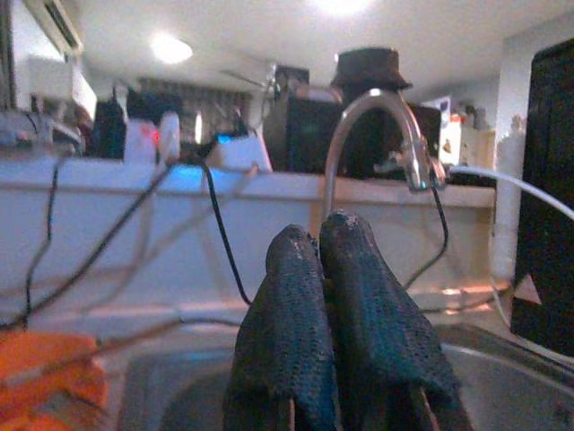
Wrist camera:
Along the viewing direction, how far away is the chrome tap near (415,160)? 36.6 cm
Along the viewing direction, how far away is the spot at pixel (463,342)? 55.0 cm
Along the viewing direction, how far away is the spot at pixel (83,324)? 45.8 cm
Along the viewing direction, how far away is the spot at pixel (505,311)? 60.0 cm
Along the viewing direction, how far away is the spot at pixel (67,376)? 29.7 cm
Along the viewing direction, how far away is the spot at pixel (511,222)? 57.3 cm
